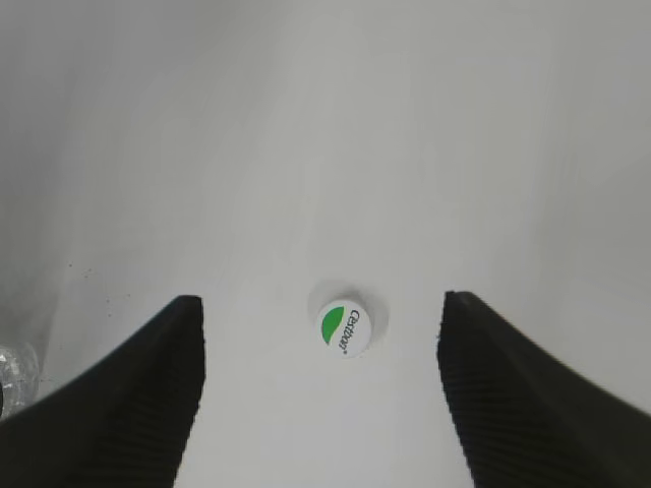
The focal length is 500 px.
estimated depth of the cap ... 257 mm
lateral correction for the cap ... Right
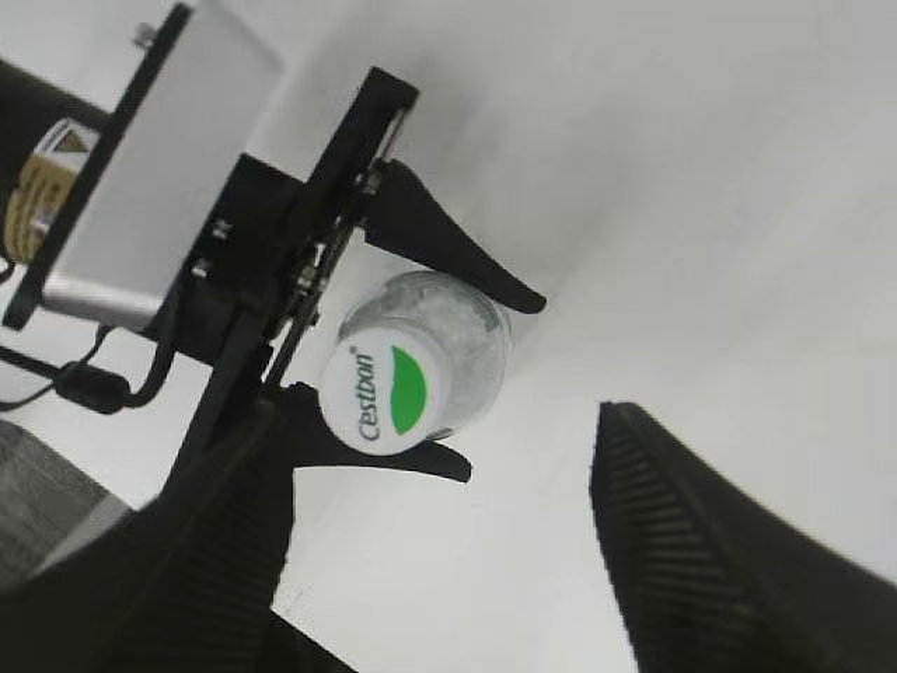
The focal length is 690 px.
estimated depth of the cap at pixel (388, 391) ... 164 mm
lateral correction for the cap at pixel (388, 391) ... Left
